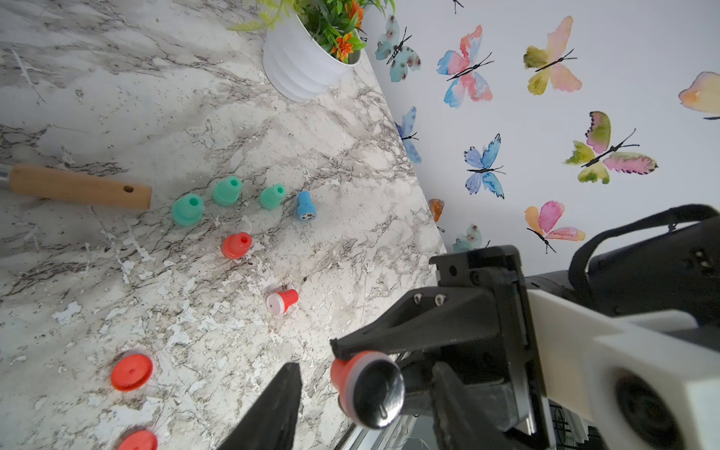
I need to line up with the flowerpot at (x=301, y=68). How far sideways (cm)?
8.8 to the left
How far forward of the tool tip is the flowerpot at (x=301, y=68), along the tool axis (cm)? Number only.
35.3
